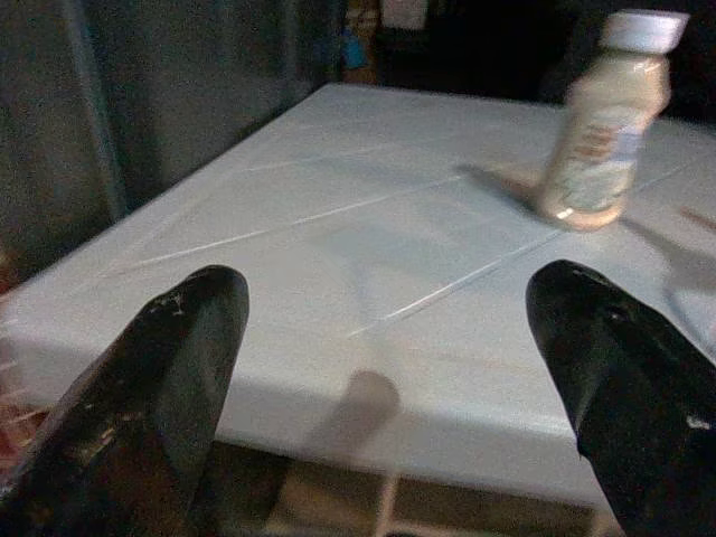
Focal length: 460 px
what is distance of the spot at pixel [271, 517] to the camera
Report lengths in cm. 84.0
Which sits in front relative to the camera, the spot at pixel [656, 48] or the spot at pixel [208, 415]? spot at pixel [208, 415]
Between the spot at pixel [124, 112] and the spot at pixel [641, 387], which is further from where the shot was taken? spot at pixel [124, 112]
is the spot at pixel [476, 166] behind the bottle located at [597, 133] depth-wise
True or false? true
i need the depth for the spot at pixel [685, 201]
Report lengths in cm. 38.6
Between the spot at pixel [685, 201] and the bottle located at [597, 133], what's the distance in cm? 16.8
